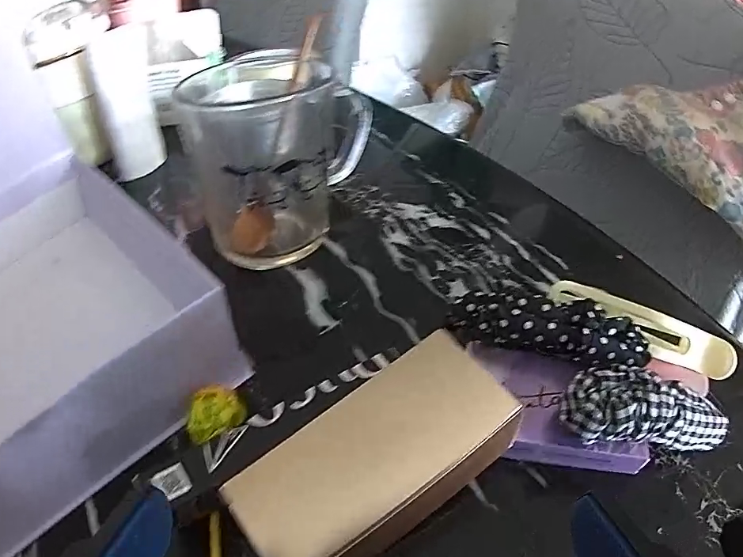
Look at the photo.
Query: Which side edge of the image does the cream hair clip manage to be nearer to than the flat black package, left or right?
Result: right
Query: Would panning the wrist camera slightly right bring the checked scrunchie at (646, 418) nearer the image centre?
Result: yes
Query: Spin the picture half a turn in its own plane. Which side of the flat black package is the polka-dot scrunchie at (551, 323) on then, right or left?
Result: left
